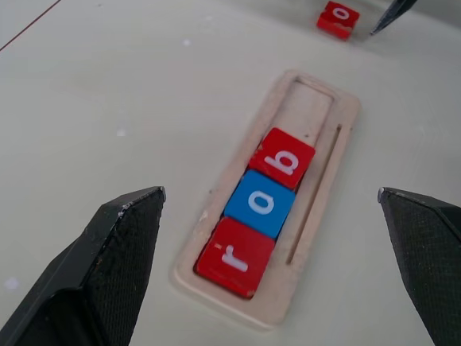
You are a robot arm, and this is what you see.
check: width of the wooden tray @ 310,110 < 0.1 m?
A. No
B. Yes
B. Yes
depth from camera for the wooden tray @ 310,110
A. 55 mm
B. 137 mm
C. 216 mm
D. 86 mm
C. 216 mm
